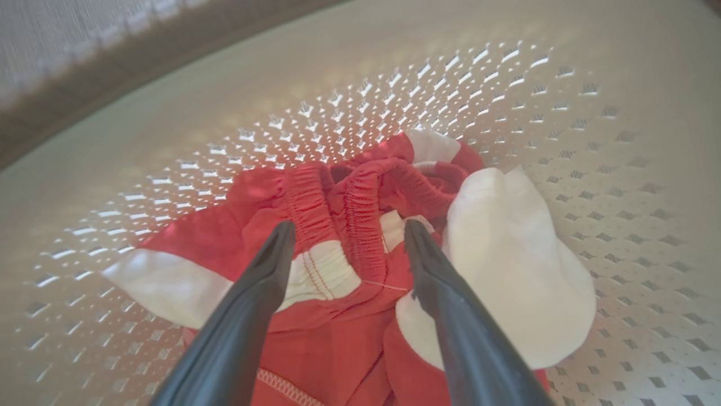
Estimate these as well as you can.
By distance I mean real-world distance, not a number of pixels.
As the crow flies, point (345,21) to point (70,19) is 22cm.
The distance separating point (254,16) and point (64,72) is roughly 16cm.
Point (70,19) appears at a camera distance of 21cm.
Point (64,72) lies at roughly 20cm from the camera.
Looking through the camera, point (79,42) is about 21cm away.
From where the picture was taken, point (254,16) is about 21cm away.
